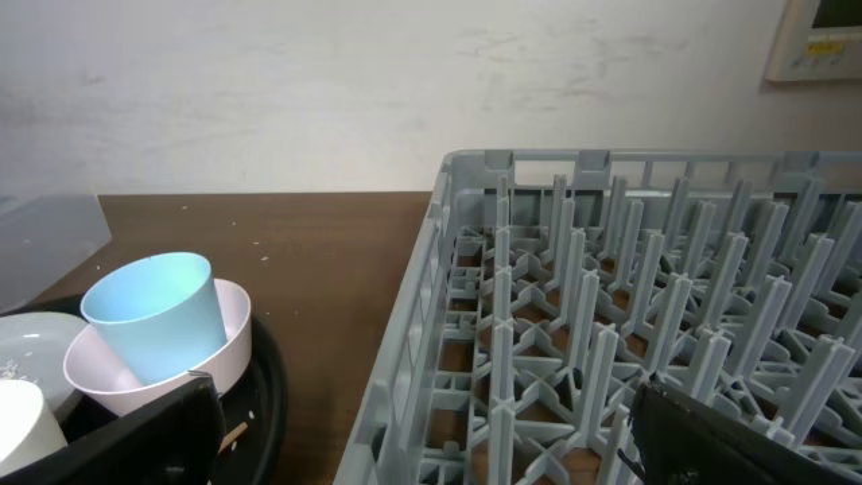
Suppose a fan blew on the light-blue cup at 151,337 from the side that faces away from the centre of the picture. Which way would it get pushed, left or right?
right
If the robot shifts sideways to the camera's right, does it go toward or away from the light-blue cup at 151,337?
away from
